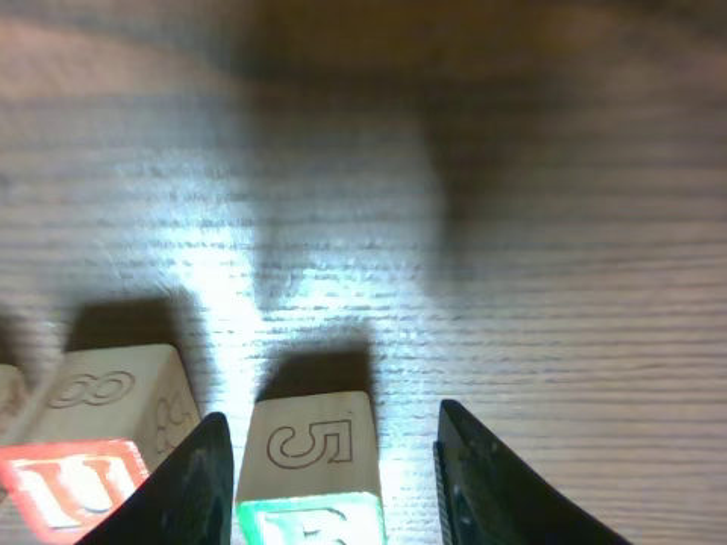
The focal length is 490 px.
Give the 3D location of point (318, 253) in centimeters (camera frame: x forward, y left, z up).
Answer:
(10.7, 1.0, 0.4)

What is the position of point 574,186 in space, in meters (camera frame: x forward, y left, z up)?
(0.103, -0.042, 0.017)

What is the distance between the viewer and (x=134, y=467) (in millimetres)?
93

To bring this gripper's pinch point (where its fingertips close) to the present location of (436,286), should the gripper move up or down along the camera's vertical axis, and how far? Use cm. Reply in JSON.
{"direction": "up", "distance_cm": 3.1}

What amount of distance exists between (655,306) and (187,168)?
0.108 meters

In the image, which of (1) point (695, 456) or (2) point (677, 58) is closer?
(2) point (677, 58)

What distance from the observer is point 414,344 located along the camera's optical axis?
119 millimetres

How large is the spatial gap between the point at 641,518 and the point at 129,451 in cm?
14.6

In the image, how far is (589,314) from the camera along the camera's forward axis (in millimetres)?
118

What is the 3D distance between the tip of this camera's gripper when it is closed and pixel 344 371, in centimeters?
2.9

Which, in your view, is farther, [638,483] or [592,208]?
[638,483]

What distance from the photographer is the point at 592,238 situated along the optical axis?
0.108 m

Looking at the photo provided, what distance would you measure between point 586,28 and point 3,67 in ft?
0.350

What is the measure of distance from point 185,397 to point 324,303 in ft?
0.139

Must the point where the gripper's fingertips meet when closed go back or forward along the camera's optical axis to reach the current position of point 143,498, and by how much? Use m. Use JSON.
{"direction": "back", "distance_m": 0.031}

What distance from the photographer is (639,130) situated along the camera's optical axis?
0.098 metres

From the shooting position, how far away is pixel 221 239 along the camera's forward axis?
10.4cm

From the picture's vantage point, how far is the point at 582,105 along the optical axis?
0.095 m

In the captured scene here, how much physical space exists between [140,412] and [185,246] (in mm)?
36

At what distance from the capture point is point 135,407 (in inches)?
3.80

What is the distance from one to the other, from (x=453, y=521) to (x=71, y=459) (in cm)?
7.3

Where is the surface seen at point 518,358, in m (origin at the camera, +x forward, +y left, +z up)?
(0.123, -0.037, -0.021)

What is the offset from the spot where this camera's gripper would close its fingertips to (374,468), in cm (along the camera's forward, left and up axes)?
(0.7, -1.0, -0.6)

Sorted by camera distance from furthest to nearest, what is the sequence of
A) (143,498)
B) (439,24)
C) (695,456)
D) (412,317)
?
(695,456)
(412,317)
(439,24)
(143,498)

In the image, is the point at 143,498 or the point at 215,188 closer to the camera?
the point at 143,498

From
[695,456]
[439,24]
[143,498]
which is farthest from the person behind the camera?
[695,456]

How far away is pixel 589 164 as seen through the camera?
0.101 m
